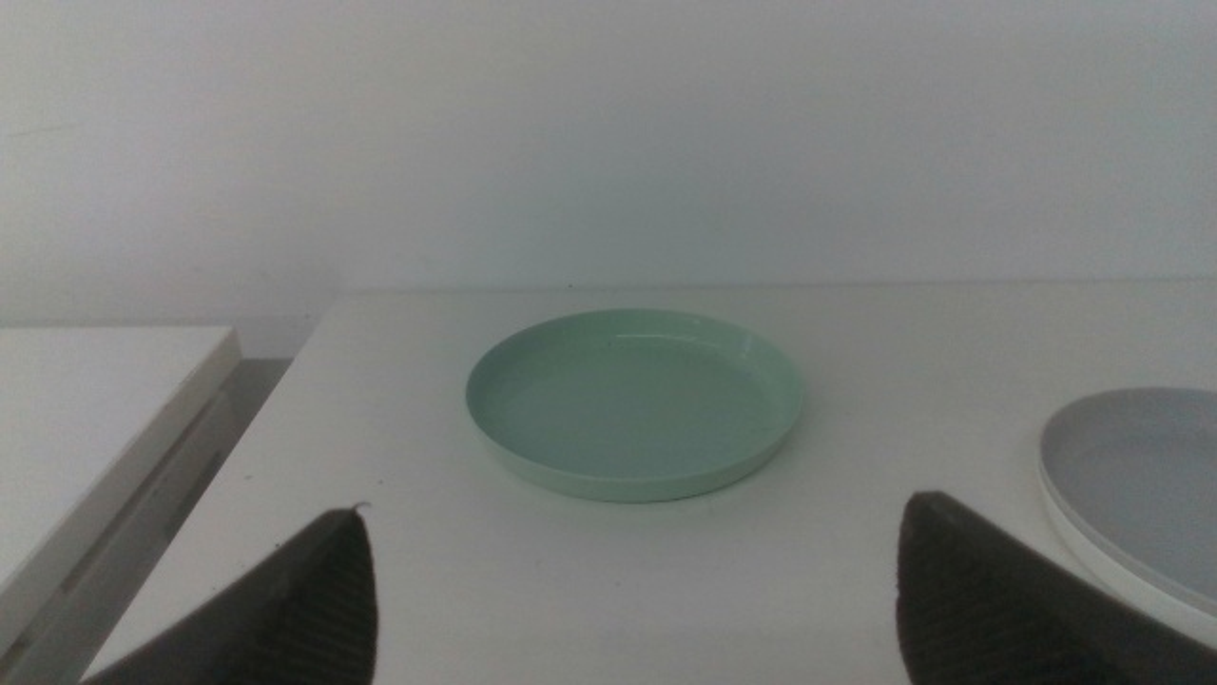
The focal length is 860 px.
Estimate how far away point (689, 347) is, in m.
0.535
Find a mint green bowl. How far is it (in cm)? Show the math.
Pixel: (634, 402)
Edge pixels: (468, 406), (801, 406)
Apparent size = 801 - 468 = 333 px
Physical size ~ 17.9 cm
Distance from the camera = focal length * physical size / apparent size = 860 * 17.9 / 333 = 46.2 cm
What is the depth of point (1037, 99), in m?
0.573
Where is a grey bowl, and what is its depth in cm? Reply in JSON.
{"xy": [1151, 457], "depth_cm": 42.7}
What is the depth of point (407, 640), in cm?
33.5
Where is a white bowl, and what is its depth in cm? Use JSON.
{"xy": [1115, 558], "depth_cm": 34.1}
